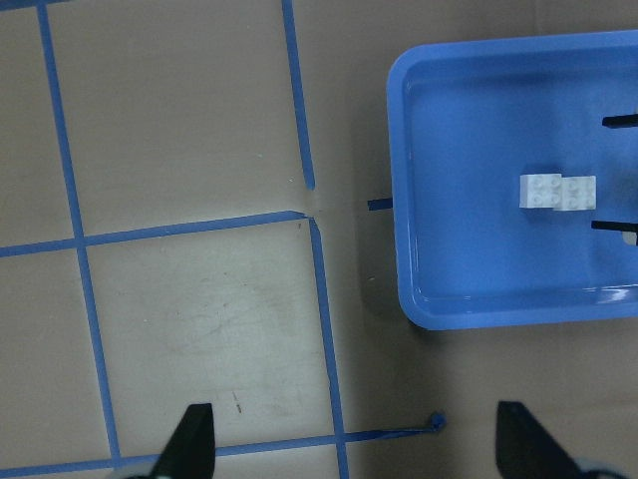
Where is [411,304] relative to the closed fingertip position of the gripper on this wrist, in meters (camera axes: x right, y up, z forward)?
(0.072, -0.005, 0.282)

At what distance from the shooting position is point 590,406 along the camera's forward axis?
18.93 inches

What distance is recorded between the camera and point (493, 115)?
1.491ft

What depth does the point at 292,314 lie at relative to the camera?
0.479m

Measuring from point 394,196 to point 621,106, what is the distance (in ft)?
0.803

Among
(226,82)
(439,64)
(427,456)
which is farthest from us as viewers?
(427,456)

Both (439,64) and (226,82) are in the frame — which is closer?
(439,64)

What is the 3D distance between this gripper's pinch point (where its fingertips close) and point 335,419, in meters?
0.353

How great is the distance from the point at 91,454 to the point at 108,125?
351mm

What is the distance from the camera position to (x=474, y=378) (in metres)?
0.481

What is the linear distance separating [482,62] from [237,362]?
1.258 feet

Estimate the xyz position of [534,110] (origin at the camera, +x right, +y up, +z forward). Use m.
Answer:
(0.208, 0.126, 0.453)

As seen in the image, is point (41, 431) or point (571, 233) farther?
point (41, 431)

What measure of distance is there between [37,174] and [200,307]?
0.215 meters

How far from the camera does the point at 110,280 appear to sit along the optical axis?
0.479 meters

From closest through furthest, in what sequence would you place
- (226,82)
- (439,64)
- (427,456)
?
1. (439,64)
2. (226,82)
3. (427,456)

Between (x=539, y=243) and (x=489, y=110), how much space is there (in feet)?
0.470

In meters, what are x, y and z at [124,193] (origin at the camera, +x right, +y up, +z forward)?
(-0.203, 0.047, 0.470)

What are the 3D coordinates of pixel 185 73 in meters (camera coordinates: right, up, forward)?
(-0.137, 0.164, 0.458)

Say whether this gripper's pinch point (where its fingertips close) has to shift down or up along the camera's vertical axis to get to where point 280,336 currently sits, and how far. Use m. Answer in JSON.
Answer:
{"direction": "down", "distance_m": 0.044}

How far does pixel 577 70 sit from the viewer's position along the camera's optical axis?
44.8 cm

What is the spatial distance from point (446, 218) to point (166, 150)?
0.290 m

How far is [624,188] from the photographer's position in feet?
1.504

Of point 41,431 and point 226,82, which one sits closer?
point 226,82

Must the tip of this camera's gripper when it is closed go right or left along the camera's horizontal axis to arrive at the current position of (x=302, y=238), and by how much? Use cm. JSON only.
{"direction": "left", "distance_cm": 3.3}

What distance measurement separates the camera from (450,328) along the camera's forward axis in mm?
445

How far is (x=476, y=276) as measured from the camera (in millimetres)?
470
